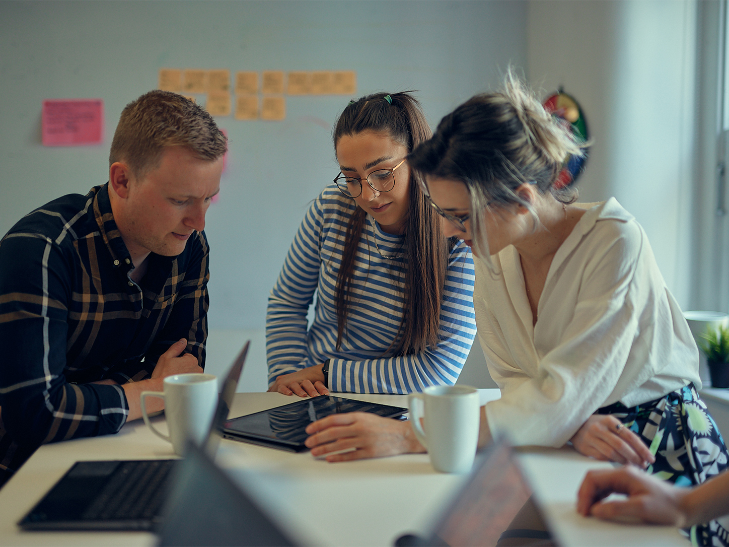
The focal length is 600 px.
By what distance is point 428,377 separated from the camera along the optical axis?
54.5 inches

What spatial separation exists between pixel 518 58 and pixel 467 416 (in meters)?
2.20

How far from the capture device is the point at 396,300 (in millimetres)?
1474

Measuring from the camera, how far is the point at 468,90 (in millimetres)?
2651

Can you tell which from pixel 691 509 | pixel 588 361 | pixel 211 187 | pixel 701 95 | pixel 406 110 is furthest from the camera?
pixel 701 95

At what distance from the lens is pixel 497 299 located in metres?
1.17

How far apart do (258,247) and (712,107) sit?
1.85 m

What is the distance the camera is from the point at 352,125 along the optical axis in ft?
4.62

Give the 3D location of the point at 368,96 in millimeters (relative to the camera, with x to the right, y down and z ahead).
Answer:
(9, -441, 1497)

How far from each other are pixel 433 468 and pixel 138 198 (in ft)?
2.48

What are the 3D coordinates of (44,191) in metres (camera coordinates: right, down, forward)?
(-1.39, -0.35, 2.57)

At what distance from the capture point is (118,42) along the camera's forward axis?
8.38 feet

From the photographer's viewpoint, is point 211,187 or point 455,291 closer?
point 211,187

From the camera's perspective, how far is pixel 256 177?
2.62m

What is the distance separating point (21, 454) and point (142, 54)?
1.98 m

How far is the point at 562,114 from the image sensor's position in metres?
2.42

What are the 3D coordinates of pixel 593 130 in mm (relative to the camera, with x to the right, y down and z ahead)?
(874, -548, 2321)

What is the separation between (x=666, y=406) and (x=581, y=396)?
20cm

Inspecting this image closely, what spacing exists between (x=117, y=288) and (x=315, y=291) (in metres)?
0.81

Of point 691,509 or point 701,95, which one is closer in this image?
point 691,509

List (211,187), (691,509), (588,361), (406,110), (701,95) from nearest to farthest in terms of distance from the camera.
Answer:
(691,509) → (588,361) → (211,187) → (406,110) → (701,95)

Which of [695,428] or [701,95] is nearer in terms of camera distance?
[695,428]

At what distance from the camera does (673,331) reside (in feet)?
3.42
